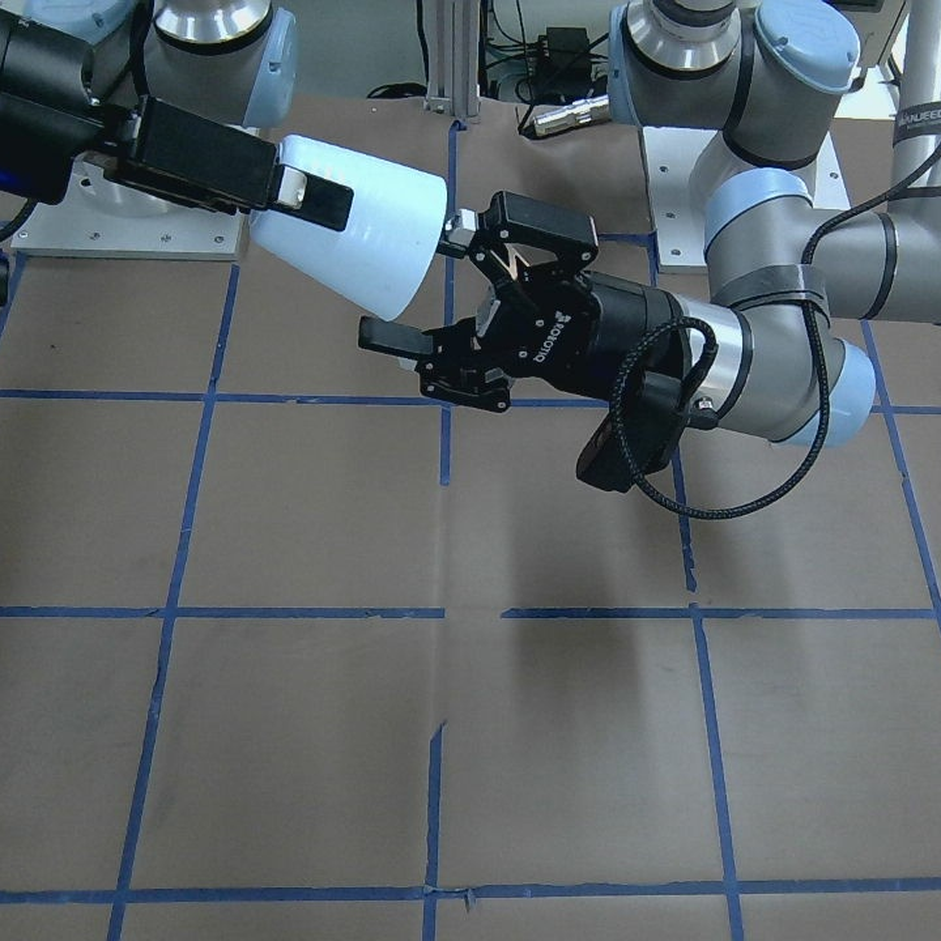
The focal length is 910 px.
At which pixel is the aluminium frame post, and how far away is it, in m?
(454, 26), 1.089 m
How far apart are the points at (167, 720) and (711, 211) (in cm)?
61.7
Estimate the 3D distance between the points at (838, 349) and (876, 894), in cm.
46.0
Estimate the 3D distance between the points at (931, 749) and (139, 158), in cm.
77.5
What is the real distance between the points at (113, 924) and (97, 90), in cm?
62.2
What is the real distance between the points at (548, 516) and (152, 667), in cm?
39.2
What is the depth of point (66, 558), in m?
0.864
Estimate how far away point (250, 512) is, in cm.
90.0
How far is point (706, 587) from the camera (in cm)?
87.6
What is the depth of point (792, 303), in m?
0.586
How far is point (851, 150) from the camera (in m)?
1.197
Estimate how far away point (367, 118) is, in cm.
117.3
